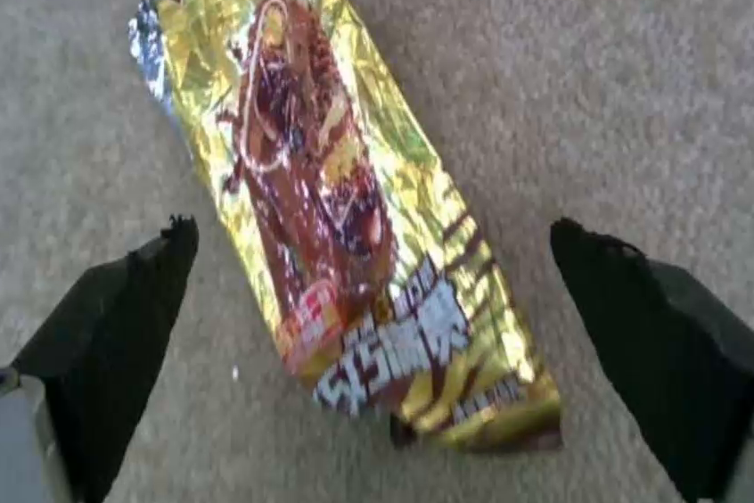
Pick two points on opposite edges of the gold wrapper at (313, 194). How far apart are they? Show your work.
True size ≈ 7.2 cm
Endpoints: (231, 236), (427, 138)
Apparent size = √((427 - 231)² + (236 - 138)²) = 219 px
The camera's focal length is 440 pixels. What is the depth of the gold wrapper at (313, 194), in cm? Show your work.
Depth = focal length · true size / apparent size = 440 · 7.2 / 219 = 14.5 cm
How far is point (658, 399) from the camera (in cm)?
8.8
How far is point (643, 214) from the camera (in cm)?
13.7
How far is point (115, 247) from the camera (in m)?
0.158
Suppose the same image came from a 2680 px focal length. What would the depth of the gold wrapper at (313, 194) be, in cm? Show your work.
Depth = focal length · true size / apparent size = 2680 · 7.2 / 219 = 88.1 cm
